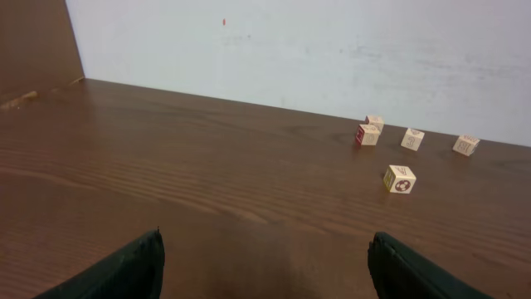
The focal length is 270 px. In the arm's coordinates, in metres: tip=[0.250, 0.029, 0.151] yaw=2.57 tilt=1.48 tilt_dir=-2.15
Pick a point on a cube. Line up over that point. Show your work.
Cube: pixel (399, 178)
Where the gripper would land: below the picture
Offset right in the picture ~ 0.202 m
Offset up in the picture ~ 0.243 m
Picture right, in the arm's axes = (cos(yaw), sin(yaw)) = (cos(2.57), sin(2.57)) = (-0.841, 0.541)
Picture up, in the arm's axes = (-sin(yaw), cos(yaw)) = (-0.541, -0.841)
Move = offset right * picture right + offset up * picture up = 0.202 * (-0.841, 0.541) + 0.243 * (-0.541, -0.841) = (-0.301, -0.095) m
Target = tip + move = (0.250, 0.029) + (-0.301, -0.095) = (-0.051, -0.066) m
Length of the move = sqrt((-0.301)**2 + (-0.095)**2) = 0.316 m
Lined up before moving (within 0.02 m)? 0.316 >= 0.02, so no
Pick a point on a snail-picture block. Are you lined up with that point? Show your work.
Snail-picture block: pixel (367, 134)
Where the gripper would land: below the picture
Offset right in the picture ~ 0.198 m
Offset up in the picture ~ 0.377 m
Picture right, in the arm's axes = (cos(yaw), sin(yaw)) = (cos(2.57), sin(2.57)) = (-0.841, 0.541)
Picture up, in the arm's axes = (-sin(yaw), cos(yaw)) = (-0.541, -0.841)
Move = offset right * picture right + offset up * picture up = 0.198 * (-0.841, 0.541) + 0.377 * (-0.541, -0.841) = (-0.370, -0.210) m
Target = tip + move = (0.250, 0.029) + (-0.370, -0.210) = (-0.120, -0.181) m
Length of the move = sqrt((-0.370)**2 + (-0.210)**2) = 0.425 m
Lined up (within 0.02 m)? 0.425 >= 0.02, so no
